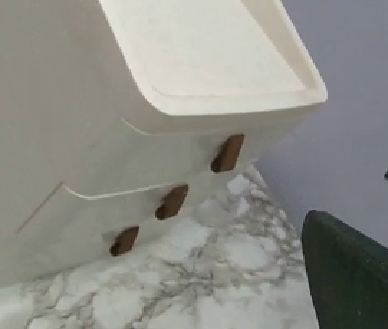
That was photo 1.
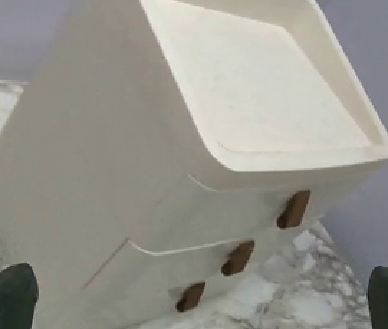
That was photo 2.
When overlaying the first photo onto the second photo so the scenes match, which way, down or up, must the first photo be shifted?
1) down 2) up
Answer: 1) down
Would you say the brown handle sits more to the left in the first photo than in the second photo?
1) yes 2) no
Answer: 1) yes
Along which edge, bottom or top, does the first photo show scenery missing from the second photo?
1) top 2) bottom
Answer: 2) bottom
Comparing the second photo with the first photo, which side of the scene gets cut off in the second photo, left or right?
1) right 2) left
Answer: 1) right
